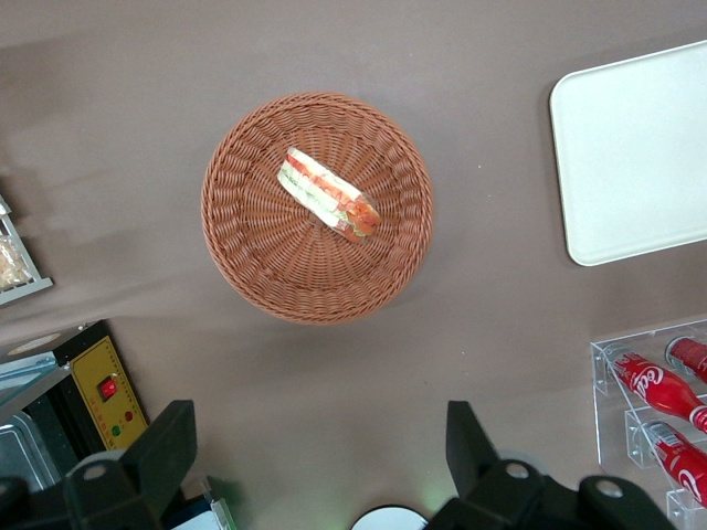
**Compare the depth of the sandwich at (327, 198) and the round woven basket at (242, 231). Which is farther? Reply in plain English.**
Looking at the sandwich at (327, 198) and the round woven basket at (242, 231), the one further back is the round woven basket.

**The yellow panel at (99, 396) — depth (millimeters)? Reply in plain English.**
The estimated depth of the yellow panel at (99, 396) from the camera is 556 millimeters.

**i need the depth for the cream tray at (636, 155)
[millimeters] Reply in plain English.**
The cream tray at (636, 155) appears at a camera distance of 588 millimeters.

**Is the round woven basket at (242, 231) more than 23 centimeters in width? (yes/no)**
Yes

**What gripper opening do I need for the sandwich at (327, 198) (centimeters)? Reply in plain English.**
For the sandwich at (327, 198), the width is 5.0 centimeters.

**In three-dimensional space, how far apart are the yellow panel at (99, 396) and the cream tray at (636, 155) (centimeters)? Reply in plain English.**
A string stretched from the yellow panel at (99, 396) to the cream tray at (636, 155) would measure 79.3 centimeters.

